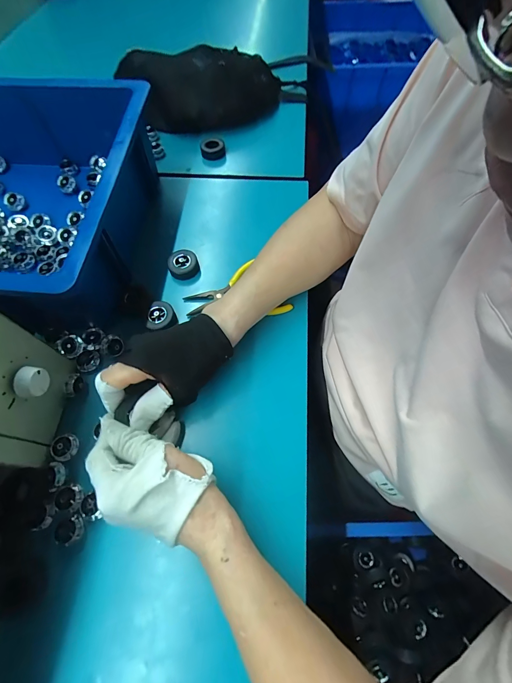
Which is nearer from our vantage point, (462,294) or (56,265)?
(462,294)

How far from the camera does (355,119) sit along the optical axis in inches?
40.60

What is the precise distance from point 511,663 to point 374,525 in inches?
12.72

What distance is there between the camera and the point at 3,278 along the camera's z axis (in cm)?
26.8

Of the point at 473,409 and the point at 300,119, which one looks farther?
the point at 300,119

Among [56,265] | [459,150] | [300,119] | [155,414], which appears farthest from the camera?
[300,119]

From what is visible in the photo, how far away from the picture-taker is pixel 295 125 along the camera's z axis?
1.813ft

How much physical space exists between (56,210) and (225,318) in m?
0.352

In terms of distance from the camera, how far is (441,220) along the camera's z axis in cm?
22.9

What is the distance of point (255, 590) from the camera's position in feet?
0.703

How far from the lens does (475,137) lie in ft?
0.641

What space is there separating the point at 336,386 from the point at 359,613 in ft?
0.973

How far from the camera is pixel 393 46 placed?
4.004 ft

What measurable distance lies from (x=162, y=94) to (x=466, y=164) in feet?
1.524

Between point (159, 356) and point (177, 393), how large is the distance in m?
0.038

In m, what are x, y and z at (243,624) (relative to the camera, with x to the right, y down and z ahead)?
(-0.008, 0.184, 0.207)

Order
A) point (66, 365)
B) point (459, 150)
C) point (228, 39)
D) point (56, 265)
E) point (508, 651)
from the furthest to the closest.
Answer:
point (228, 39)
point (56, 265)
point (66, 365)
point (459, 150)
point (508, 651)

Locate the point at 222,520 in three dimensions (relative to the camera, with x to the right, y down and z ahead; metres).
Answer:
(-0.024, 0.131, 0.234)

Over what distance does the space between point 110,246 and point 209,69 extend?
1.238 feet

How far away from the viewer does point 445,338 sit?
0.235m

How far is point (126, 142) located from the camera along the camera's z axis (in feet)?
1.138

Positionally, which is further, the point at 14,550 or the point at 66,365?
the point at 66,365

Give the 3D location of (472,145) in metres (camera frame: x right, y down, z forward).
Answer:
(0.135, -0.122, 0.199)
